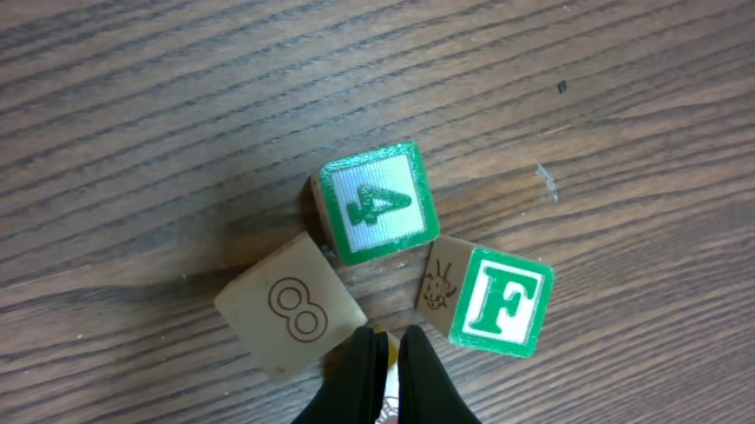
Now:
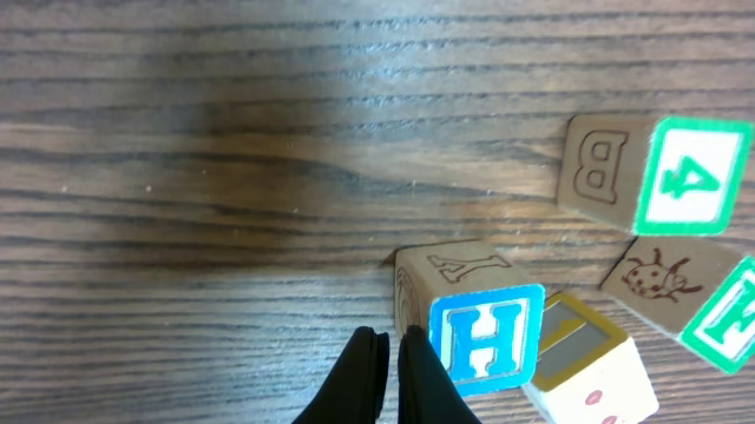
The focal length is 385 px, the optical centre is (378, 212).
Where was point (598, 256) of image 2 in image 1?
[399, 282]
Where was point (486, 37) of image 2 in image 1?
[200, 141]
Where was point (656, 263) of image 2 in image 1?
[438, 274]
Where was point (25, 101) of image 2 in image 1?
out of view
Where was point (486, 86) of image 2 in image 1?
[217, 179]
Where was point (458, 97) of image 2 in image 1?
[195, 196]
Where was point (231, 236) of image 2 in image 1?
[25, 381]
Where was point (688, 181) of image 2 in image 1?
[376, 207]
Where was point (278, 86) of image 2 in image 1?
[27, 242]
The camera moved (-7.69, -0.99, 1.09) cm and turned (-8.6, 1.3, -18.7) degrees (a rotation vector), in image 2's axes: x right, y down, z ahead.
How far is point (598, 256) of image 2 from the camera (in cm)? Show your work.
In image 1: (399, 282)
Lens distortion: small
Without the rotation = (399, 282) rotated by (8.6, -1.3, 18.7) degrees = (376, 226)
Parallax in x = 376 - 598 = -222 px
Pixels from centre = 376 - 378 = -2 px
Depth = (focal length * move right - pixels from centre * move ahead) / parallax = (385 * (-7.69) - (-2) * 1.09) / (-222) = (-2960.65 - (-2.18)) / (-222) = -2958.47 / (-222) = 13.3 cm
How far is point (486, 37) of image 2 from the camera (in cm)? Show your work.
In image 1: (200, 141)
Lens distortion: small
Without the rotation = (200, 141) rotated by (8.6, -1.3, 18.7) degrees = (224, 20)
Parallax in x = 224 - 486 = -262 px
Pixels from centre = 224 - 378 = -154 px
Depth = (focal length * move right - pixels from centre * move ahead) / parallax = (385 * (-7.69) - (-154) * 1.09) / (-262) = (-2960.65 - (-167.86)) / (-262) = -2792.79 / (-262) = 10.7 cm
